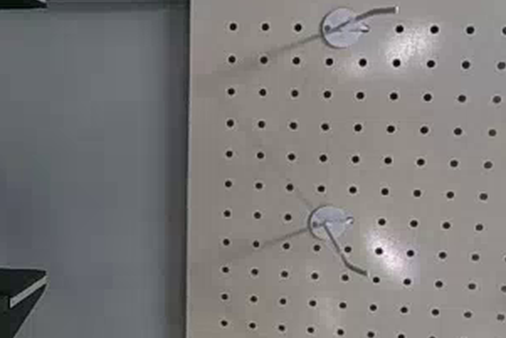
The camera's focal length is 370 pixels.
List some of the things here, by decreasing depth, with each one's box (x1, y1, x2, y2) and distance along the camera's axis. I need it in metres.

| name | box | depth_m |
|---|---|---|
| white pegboard hook | [309, 205, 368, 277] | 0.341 |
| white pegboard hook | [321, 7, 398, 49] | 0.317 |

